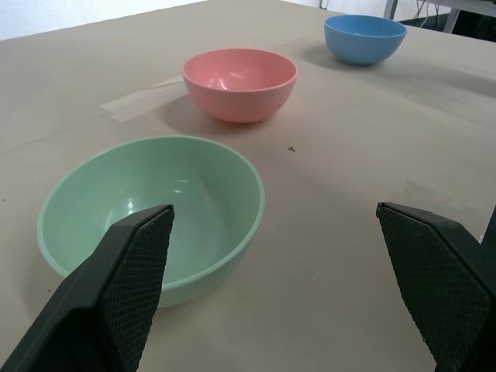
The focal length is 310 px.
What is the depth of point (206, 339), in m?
0.170
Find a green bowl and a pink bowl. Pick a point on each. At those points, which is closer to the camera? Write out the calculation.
Green bowl: at (200, 219), depth ≈ 22.9 cm
Pink bowl: at (239, 82), depth ≈ 40.6 cm
Depths: 22.9 < 40.6
Closer to the camera: green bowl
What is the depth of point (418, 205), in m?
0.253
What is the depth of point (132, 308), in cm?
6.8
